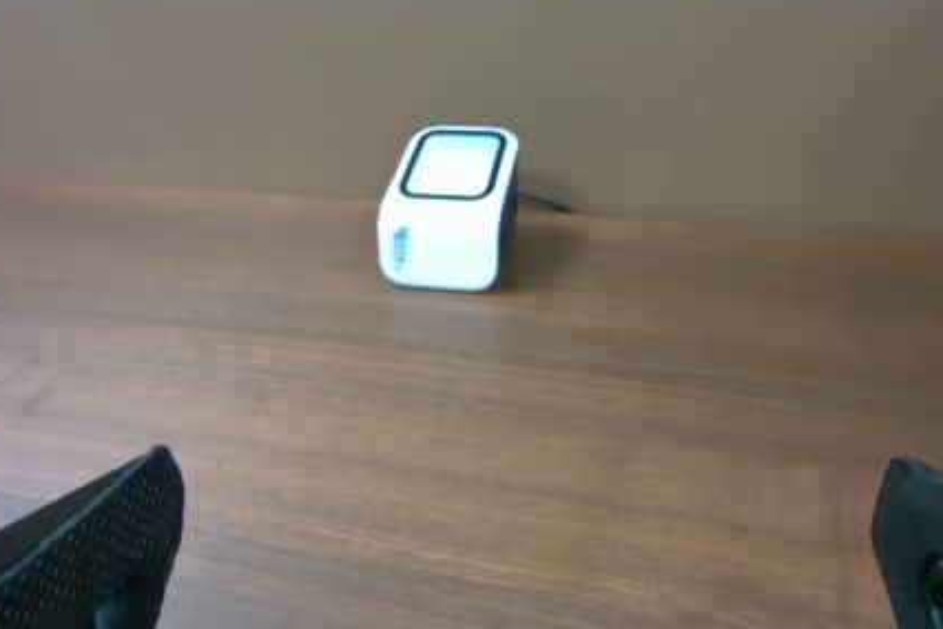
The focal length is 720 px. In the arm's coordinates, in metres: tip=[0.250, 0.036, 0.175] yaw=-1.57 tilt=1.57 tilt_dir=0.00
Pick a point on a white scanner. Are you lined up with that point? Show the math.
White scanner: at (452, 207)
Spot straight below the gripper: below the image
Gap right in the image ≈ -0.060 m
Gap up in the image ≈ 0.401 m
Image right, in the arm's axes = (cos(yaw), sin(yaw)) = (cos(-1.57), sin(-1.57)) = (0.001, -1.000)
Image up, in the arm's axes = (-sin(yaw), cos(yaw)) = (1.000, 0.001)
Move = gap right × image right + gap up × image up = -0.060 × (0.001, -1.000) + 0.401 × (1.000, 0.001) = (0.401, 0.060) m
Target = tip + move = (0.250, 0.036) + (0.401, 0.060) = (0.651, 0.096) m
Distance to move = √(0.401² + 0.060²) = 0.405 m
Lined up (within 0.02 m)? 0.405 ≥ 0.02, so no
